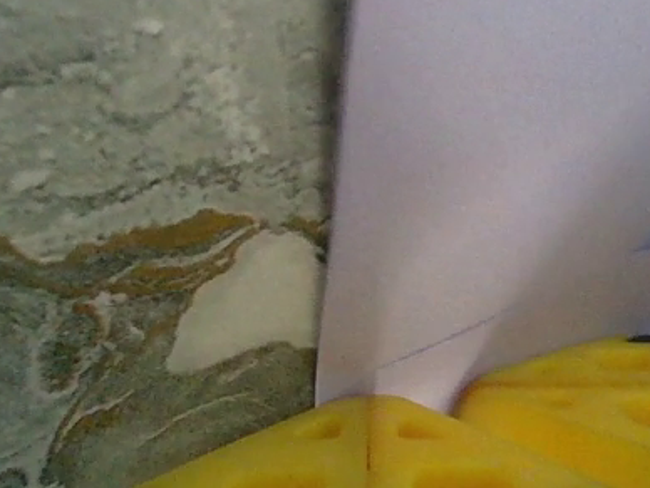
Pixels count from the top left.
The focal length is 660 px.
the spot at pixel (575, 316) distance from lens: 11.4 cm
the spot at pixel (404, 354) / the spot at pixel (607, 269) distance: 4.4 cm
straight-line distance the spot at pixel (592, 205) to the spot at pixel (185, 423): 6.6 cm
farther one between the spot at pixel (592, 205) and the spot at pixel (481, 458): the spot at pixel (592, 205)
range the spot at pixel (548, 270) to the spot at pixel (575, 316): 1.7 cm
